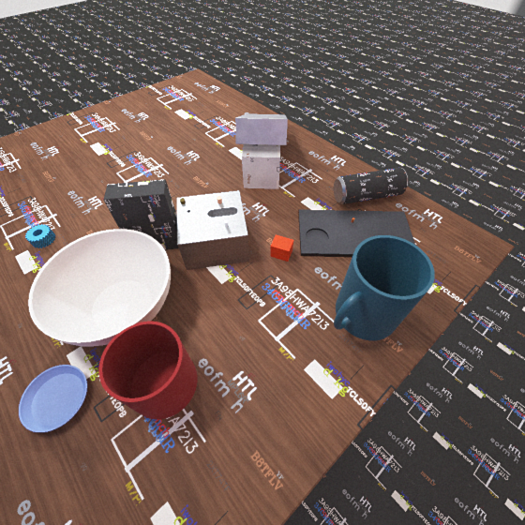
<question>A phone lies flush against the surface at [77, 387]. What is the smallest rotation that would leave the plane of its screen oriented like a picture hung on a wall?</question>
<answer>89°.</answer>
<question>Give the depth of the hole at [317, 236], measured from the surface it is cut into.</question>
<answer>0.4 cm.</answer>
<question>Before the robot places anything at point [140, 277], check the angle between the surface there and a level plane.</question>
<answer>43°.</answer>
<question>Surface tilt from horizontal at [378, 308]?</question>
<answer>89°.</answer>
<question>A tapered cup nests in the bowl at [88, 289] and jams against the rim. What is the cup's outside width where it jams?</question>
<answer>17.1 cm.</answer>
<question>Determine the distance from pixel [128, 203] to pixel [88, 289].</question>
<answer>14.8 cm.</answer>
